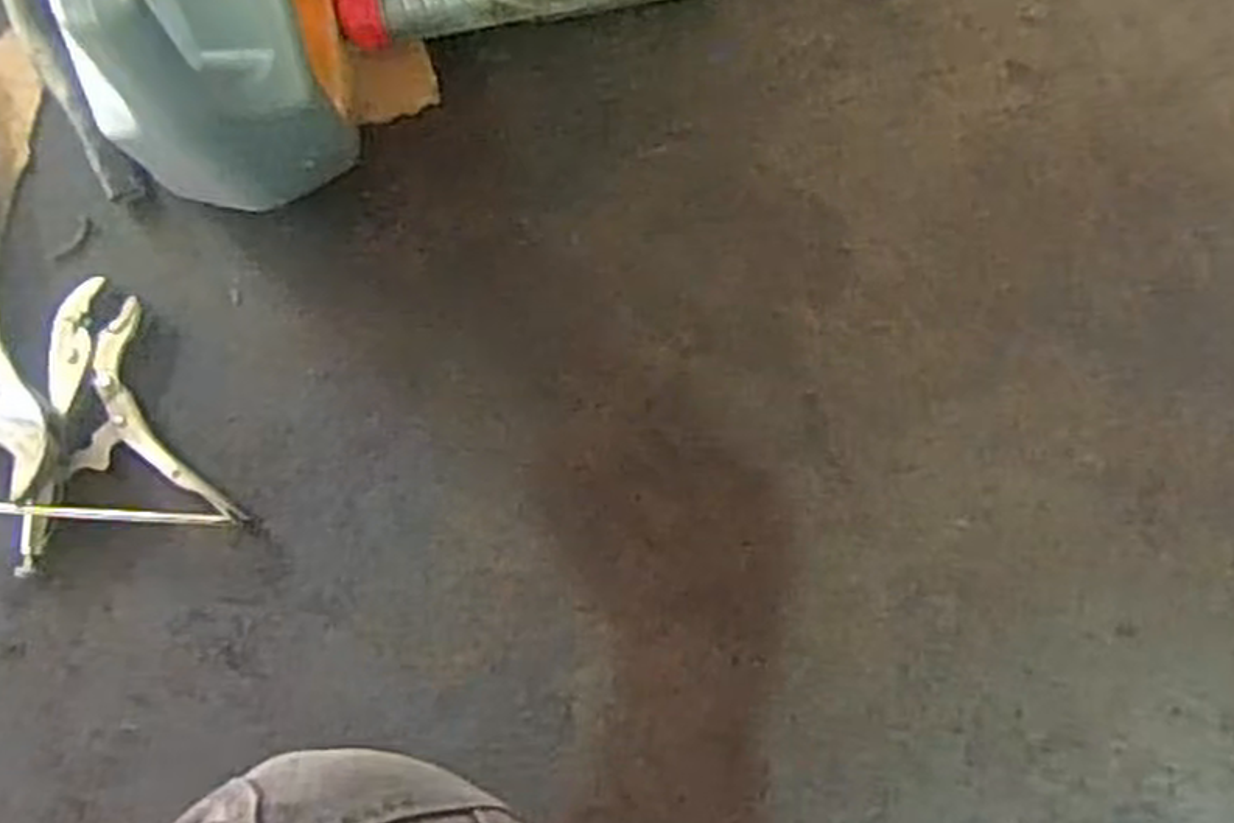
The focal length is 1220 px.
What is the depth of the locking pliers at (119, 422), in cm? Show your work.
Edges: (104, 277), (23, 575)
Real size across the line of sight ≈ 18.2 cm
Apparent size = √((104 - 23)² + (575 - 277)²) = 309 px
Depth = focal length × real size / apparent size = 1220 × 18.2 / 309 = 71.9 cm
